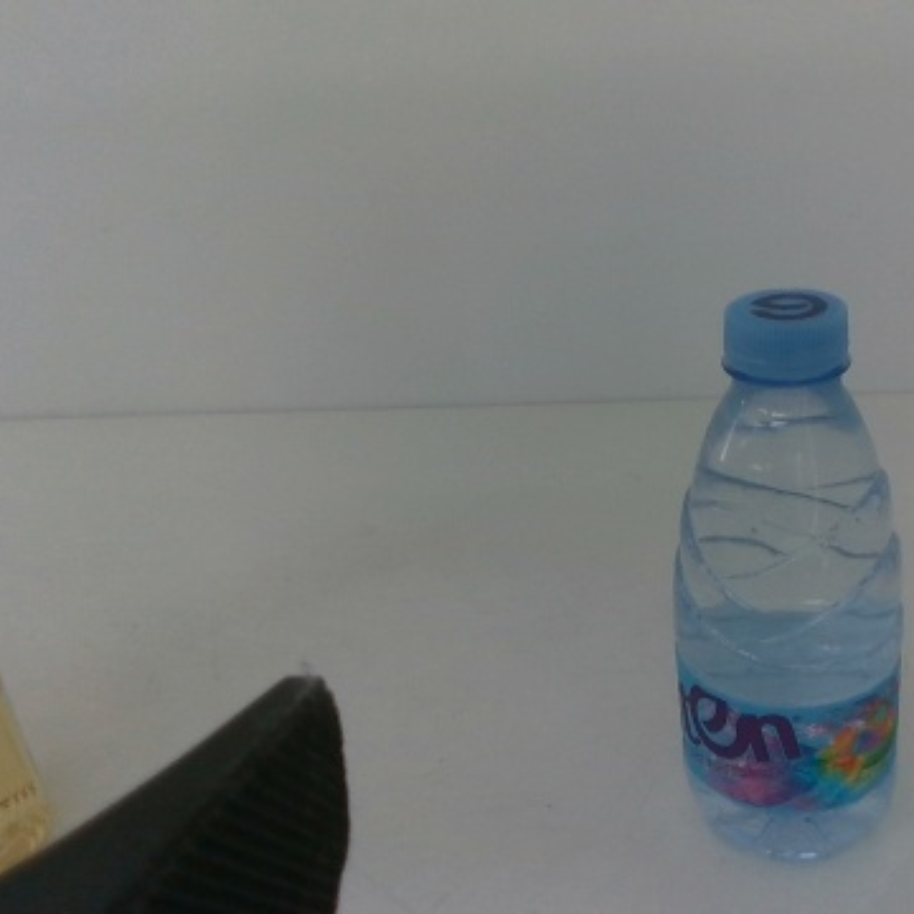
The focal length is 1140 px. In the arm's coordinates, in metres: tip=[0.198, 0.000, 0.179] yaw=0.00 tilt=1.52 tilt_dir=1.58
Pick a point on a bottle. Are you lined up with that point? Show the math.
Bottle: at (788, 587)
Going straight down, the gripper lands: below the image
Error right in the image ~ 0.029 m
Error up in the image ~ 0.166 m
Image right, in the arm's axes = (cos(yaw), sin(yaw)) = (cos(0.00), sin(0.00)) = (1.000, 0.000)
Image up, in the arm's axes = (-sin(yaw), cos(yaw)) = (0.000, 1.000)
Move = error right * image right + error up * image up = 0.029 * (1.000, 0.000) + 0.166 * (0.000, 1.000) = (0.029, 0.166) m
Goal = tip + move = (0.198, 0.000) + (0.029, 0.166) = (0.227, 0.166) m
Length of the move = sqrt(0.029**2 + 0.166**2) = 0.169 m
Lined up (within 0.02 m)? 0.169 >= 0.02, so no
